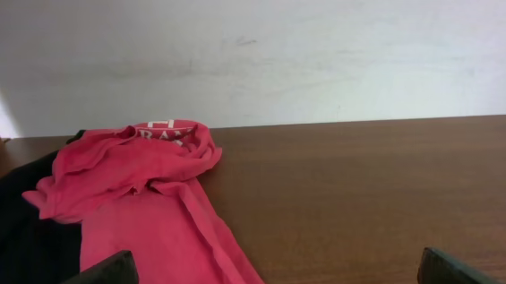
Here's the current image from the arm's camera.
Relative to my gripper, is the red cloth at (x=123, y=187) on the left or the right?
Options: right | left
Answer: left
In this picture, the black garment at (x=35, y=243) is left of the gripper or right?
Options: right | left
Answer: left
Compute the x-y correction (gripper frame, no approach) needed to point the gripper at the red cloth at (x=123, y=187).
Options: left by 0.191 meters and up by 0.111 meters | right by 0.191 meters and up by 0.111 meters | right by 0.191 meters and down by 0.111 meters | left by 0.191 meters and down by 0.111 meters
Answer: left by 0.191 meters and down by 0.111 meters
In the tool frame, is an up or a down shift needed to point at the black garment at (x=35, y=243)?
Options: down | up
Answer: down
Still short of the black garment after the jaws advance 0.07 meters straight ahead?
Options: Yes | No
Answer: Yes
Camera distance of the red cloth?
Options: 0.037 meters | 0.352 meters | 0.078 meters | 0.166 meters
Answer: 0.352 meters
